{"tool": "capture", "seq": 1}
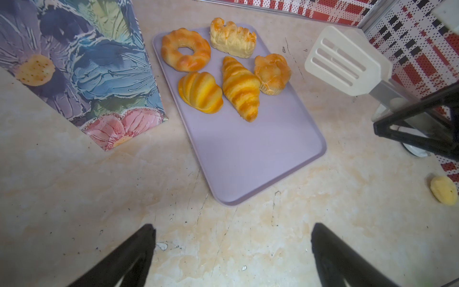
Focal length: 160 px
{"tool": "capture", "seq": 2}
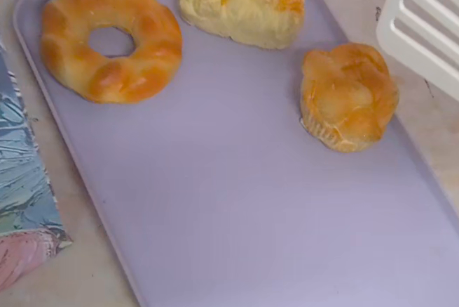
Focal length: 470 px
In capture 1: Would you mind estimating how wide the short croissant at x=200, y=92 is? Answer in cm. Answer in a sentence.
The width across the short croissant at x=200, y=92 works out to 6.7 cm.

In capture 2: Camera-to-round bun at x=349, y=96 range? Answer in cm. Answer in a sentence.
The round bun at x=349, y=96 is at a depth of 37.7 cm.

